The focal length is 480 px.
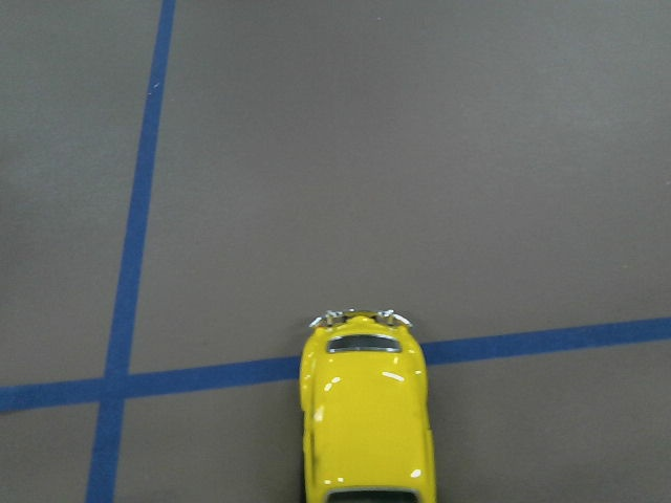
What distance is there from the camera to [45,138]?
0.265 metres

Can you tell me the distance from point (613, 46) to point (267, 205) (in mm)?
229

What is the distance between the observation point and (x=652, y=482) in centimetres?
16.2

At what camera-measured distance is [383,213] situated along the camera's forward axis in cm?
22.7

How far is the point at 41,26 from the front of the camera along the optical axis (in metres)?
0.328

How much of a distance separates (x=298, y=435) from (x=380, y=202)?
111 mm

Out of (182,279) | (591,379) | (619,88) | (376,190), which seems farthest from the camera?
(619,88)

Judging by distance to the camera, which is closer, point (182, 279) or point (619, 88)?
point (182, 279)

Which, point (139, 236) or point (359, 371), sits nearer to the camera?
point (359, 371)

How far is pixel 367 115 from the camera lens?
26.3 cm

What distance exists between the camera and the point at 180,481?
168 millimetres

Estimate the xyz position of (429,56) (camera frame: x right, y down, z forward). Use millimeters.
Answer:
(56, -116, 289)

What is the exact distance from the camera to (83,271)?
0.708 ft

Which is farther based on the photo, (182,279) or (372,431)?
(182,279)

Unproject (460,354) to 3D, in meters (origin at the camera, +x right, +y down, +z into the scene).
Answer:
(0.049, 0.041, 0.188)

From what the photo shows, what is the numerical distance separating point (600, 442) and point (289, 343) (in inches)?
4.64

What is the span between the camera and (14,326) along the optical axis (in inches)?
8.00

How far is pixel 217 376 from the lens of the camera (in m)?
0.187

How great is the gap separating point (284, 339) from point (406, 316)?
0.164ft

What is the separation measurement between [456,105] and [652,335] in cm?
14.8

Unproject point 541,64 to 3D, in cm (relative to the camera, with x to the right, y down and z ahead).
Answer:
(12.0, -10.8, 28.1)

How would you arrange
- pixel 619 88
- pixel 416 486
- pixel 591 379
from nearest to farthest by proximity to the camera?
pixel 416 486 → pixel 591 379 → pixel 619 88

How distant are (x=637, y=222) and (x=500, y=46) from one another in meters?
0.137
